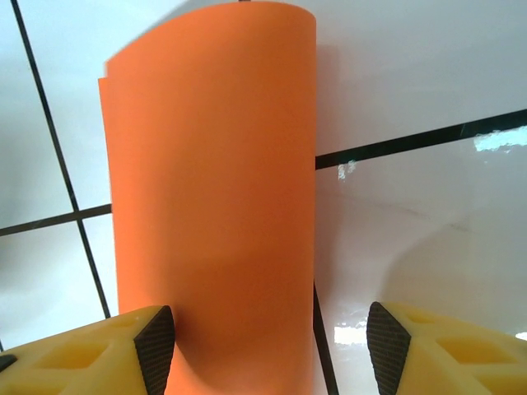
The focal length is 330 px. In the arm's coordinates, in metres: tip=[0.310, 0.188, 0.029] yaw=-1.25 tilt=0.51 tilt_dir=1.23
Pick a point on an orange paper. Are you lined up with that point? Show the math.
Orange paper: at (207, 98)
Going straight down, the gripper lands at: (270, 320)
Offset right in the picture ≈ -0.011 m
Offset up in the picture ≈ 0.062 m
Picture right, in the arm's axes = (cos(yaw), sin(yaw)) = (cos(-1.25), sin(-1.25)) = (0.315, -0.949)
Picture up, in the arm's axes = (-sin(yaw), cos(yaw)) = (0.949, 0.315)
Move = offset right * picture right + offset up * picture up = -0.011 * (0.315, -0.949) + 0.062 * (0.949, 0.315) = (0.055, 0.030) m
Goal = tip + move = (0.310, 0.188) + (0.055, 0.030) = (0.365, 0.218) m
Distance to move = sqrt(0.055^2 + 0.030^2) = 0.063 m
Lined up (within 0.02 m)? 0.063 >= 0.02, so no
